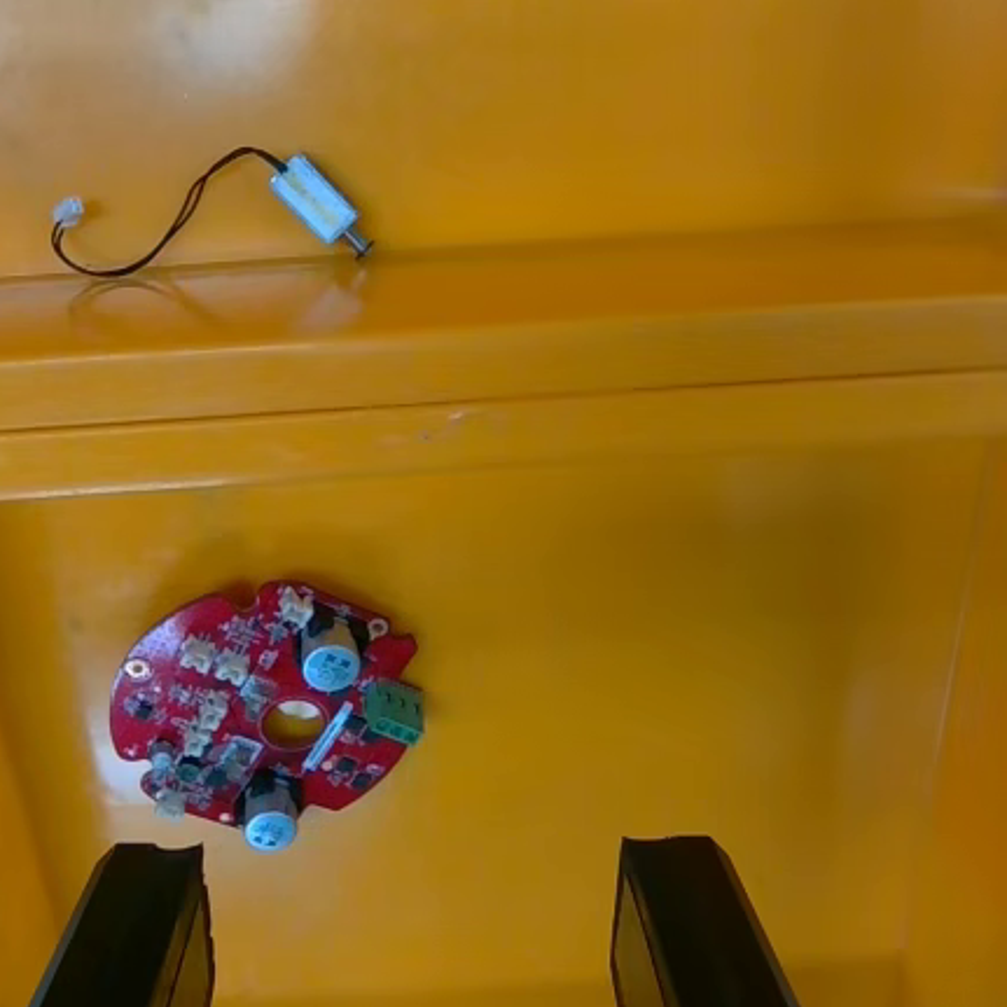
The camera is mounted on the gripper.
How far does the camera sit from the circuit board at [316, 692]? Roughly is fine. 27 centimeters
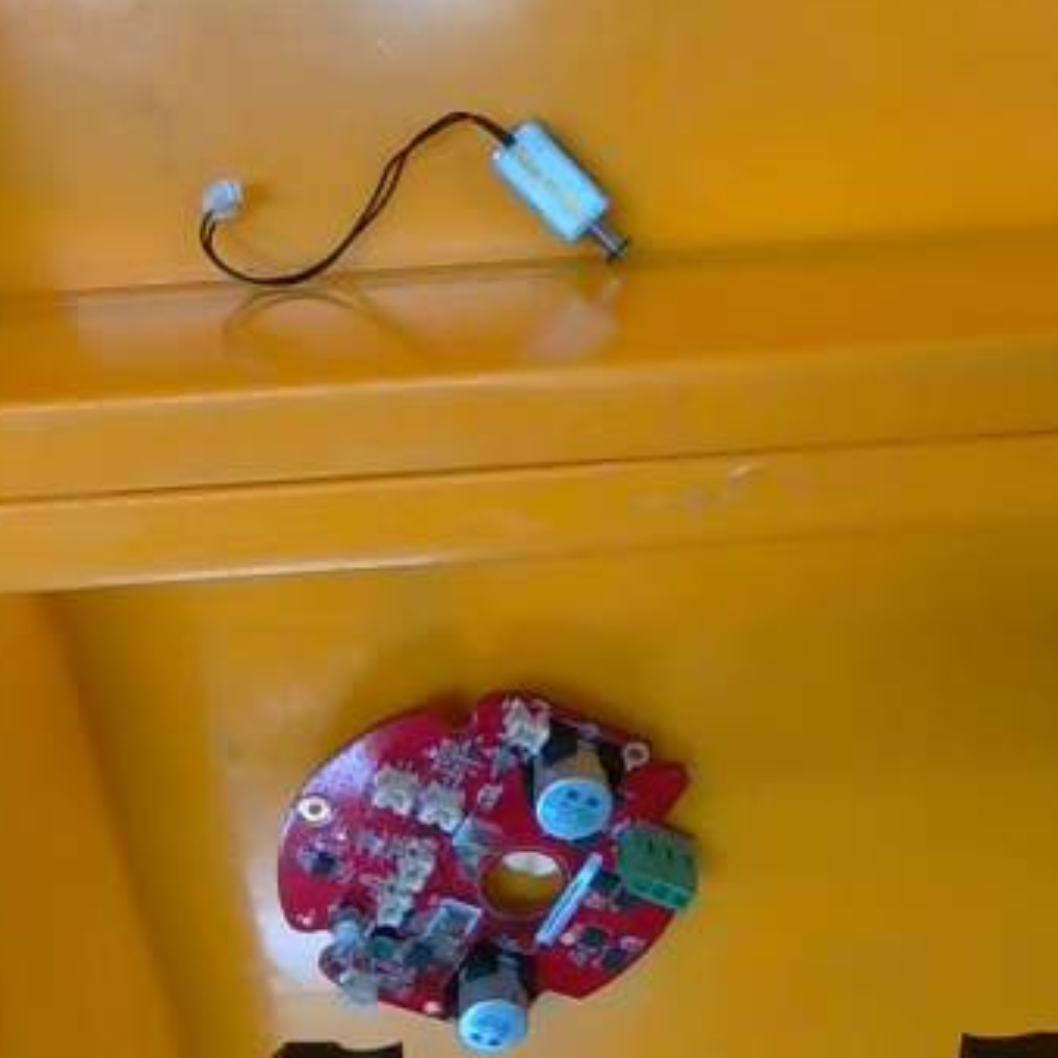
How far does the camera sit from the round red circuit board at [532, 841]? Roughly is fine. 27 centimeters
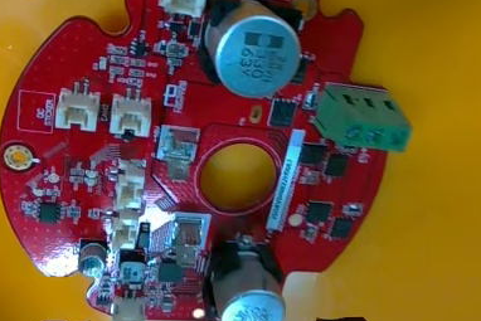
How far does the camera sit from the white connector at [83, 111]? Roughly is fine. 10 centimeters
